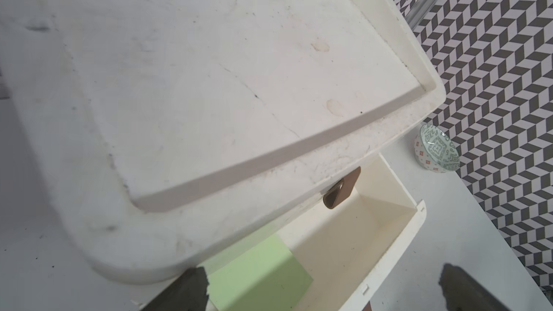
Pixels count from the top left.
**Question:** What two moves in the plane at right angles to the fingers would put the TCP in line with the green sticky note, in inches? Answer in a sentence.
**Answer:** Adjust 1.9 inches left and 5.0 inches down.

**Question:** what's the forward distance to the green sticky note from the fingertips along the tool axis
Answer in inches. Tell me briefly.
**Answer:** 3.2 inches or so.

